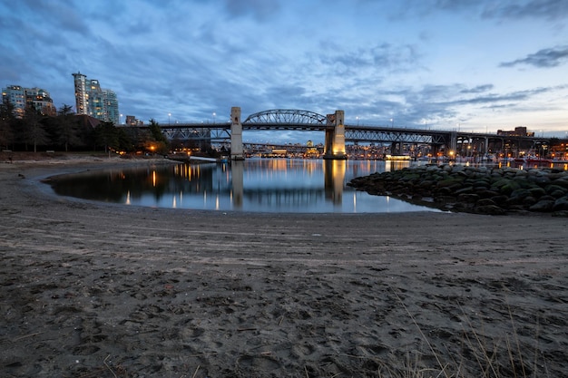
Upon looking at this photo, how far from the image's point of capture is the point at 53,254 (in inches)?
240

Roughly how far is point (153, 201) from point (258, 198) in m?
6.95

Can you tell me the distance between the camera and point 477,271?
17.4 ft

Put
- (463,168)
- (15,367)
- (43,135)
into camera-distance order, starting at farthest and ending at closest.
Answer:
(43,135), (463,168), (15,367)

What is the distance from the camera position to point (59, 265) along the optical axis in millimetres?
5395

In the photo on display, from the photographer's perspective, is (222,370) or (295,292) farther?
(295,292)

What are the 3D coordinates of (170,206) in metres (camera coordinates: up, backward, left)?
(-0.97, -16.97, 6.43)

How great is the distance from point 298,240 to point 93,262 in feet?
15.0

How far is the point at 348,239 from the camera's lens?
26.5 ft

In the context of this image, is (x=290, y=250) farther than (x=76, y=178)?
No

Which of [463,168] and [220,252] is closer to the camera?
[220,252]

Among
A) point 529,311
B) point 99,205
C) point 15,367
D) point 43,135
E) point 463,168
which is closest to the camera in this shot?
point 15,367

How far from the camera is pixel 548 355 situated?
283 cm

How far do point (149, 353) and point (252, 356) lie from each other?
98 cm

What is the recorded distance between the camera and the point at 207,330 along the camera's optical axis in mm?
3293

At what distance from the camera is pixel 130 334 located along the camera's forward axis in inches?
125

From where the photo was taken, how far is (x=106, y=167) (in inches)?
2199

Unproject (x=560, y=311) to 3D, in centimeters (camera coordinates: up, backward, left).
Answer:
(-152, -374, -344)

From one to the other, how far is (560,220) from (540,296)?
9.49 meters

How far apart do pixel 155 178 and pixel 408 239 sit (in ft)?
113

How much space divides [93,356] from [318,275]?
3.34m

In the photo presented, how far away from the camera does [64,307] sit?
375 cm

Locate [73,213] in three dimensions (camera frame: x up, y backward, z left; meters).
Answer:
(-0.96, -11.83, 8.26)
